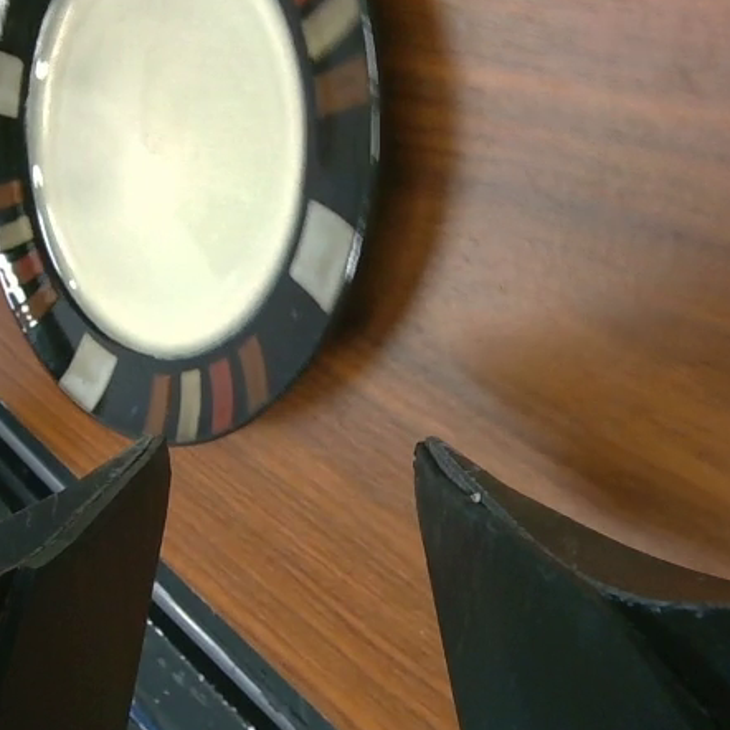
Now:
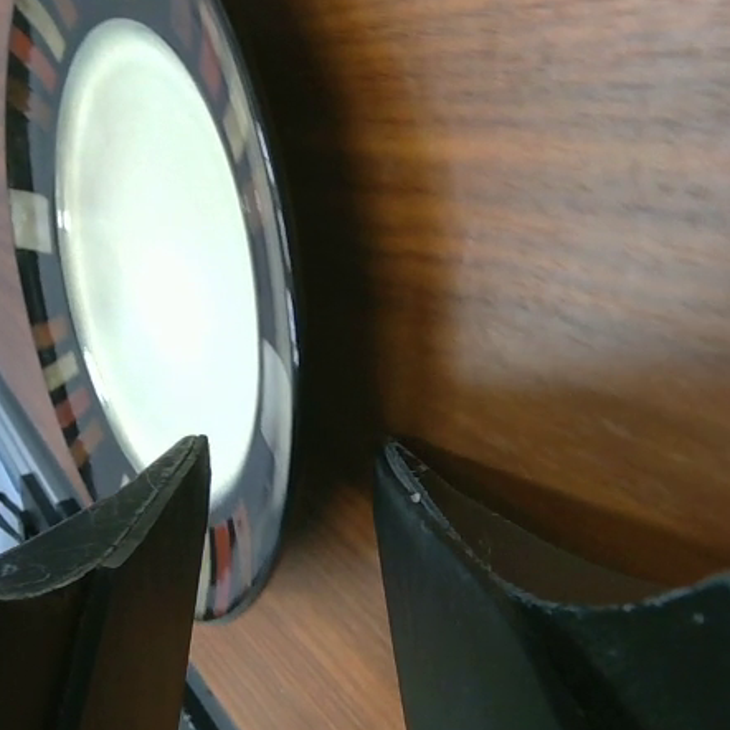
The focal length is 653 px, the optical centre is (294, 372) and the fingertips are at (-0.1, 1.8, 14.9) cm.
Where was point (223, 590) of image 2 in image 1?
[229, 417]
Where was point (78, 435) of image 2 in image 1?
[39, 289]
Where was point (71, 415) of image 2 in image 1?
[33, 271]
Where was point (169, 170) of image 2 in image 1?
[203, 58]
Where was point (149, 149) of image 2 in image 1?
[180, 35]
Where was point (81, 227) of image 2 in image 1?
[66, 98]
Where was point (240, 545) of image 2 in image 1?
[248, 378]
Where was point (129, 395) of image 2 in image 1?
[98, 265]
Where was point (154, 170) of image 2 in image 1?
[183, 56]
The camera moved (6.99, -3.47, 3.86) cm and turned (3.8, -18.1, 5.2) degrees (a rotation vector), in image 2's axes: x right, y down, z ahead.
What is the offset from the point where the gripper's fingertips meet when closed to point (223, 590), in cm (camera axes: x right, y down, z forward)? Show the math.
In image 1: (229, 417)
Lens distortion: small
Without the rotation = (229, 417) rotated by (-3.8, 18.1, -5.2) degrees = (444, 459)
Disparity in x = 444 − 223 = 221 px
Pixels from centre = 444 − 294 = 150 px
Depth = (focal length × move right − pixels from centre × move ahead) ÷ disparity = (653 × 6.99 − 150 × 3.86) ÷ 221 = (4564.47 − 579) ÷ 221 = 3985.47 ÷ 221 = 18.0 cm
Right of the camera = (x − centre x) × depth ÷ focal length = (223 − 294) × 18.0 ÷ 653 = -2.0 cm
Down from the camera = (y − centre y) × depth ÷ focal length = (590 − 372) × 18.0 ÷ 653 = 6.0 cm
From the fingertips = (right, down, depth) − fingertips = (-2.0, 6.0, 18.0) − (-0.1, 1.8, 14.9) = (-1.9, 4.2, 3.1) cm
If I closed now, would that point be between the fingertips? no
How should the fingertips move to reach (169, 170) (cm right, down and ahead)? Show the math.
In image 1: (203, 58)
Lens distortion: small
Without the rotation = (203, 58) rotated by (-3.8, 18.1, -5.2) degrees = (385, 110)
Disparity in x = 385 − 169 = 216 px
Pixels from centre = 385 − 294 = 91 px
Depth = (focal length × move right − pixels from centre × move ahead) ÷ disparity = (653 × 6.99 − 91 × 3.86) ÷ 216 = (4564.47 − 351.26) ÷ 216 = 4213.21 ÷ 216 = 19.5 cm
Right of the camera = (x − centre x) × depth ÷ focal length = (169 − 294) × 19.5 ÷ 653 = -3.7 cm
Down from the camera = (y − centre y) × depth ÷ focal length = (170 − 372) × 19.5 ÷ 653 = -6.0 cm
From the fingertips = (right, down, depth) − fingertips = (-3.7, -6.0, 19.5) − (-0.1, 1.8, 14.9) = (-3.6, -7.8, 4.6) cm
If I closed now, would that point be between the fingertips? no
